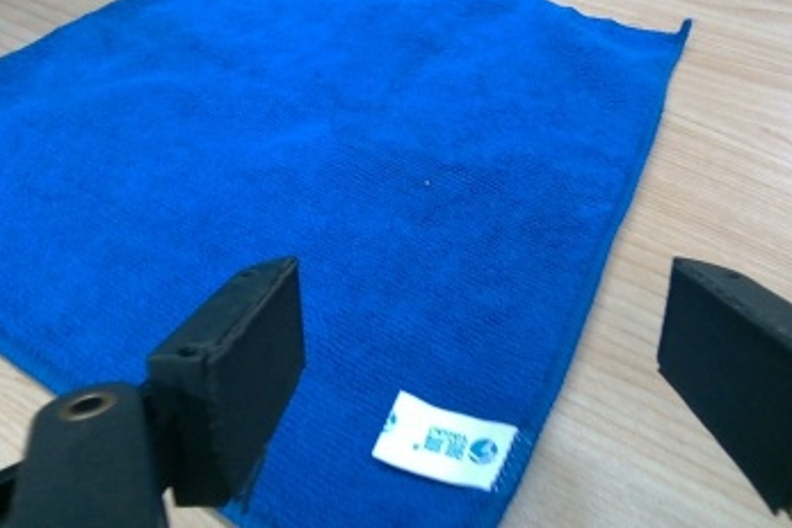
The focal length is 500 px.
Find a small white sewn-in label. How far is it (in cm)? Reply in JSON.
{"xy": [446, 444], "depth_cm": 14.3}
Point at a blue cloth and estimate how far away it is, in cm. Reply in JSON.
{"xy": [391, 131], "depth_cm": 22.2}
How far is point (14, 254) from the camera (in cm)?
17.9
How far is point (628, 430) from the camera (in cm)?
14.7
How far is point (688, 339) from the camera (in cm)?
8.8
